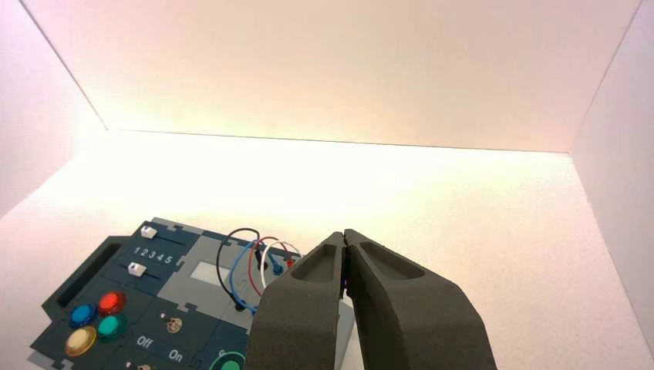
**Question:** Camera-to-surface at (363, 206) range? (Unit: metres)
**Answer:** about 0.581 m

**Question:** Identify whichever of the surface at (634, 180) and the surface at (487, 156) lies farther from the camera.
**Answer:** the surface at (487, 156)

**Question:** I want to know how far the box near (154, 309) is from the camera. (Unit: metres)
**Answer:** about 0.403 m

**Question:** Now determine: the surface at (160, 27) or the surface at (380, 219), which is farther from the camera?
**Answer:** the surface at (160, 27)

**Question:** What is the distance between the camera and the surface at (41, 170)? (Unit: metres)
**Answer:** about 0.757 m

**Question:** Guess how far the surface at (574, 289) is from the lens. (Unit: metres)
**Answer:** about 0.429 m

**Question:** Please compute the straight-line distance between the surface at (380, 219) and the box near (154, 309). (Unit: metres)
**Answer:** about 0.355 m

